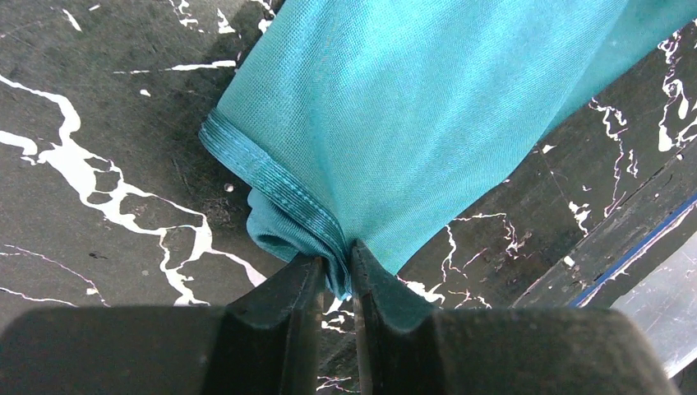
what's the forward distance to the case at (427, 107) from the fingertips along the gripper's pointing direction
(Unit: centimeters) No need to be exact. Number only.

2

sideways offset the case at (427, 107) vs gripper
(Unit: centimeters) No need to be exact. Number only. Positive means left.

-3

